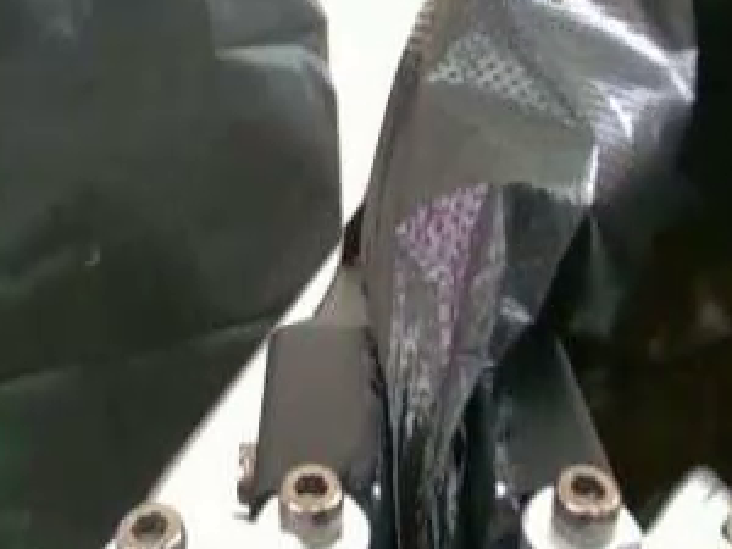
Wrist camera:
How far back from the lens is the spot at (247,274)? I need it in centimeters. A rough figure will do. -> approx. 45 centimeters
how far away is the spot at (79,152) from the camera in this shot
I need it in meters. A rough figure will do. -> approx. 0.38 meters
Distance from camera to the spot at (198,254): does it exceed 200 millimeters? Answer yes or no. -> yes
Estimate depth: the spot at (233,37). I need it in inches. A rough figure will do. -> approx. 17 inches
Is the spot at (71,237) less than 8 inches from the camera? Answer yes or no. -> no
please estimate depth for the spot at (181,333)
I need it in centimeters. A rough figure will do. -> approx. 43 centimeters
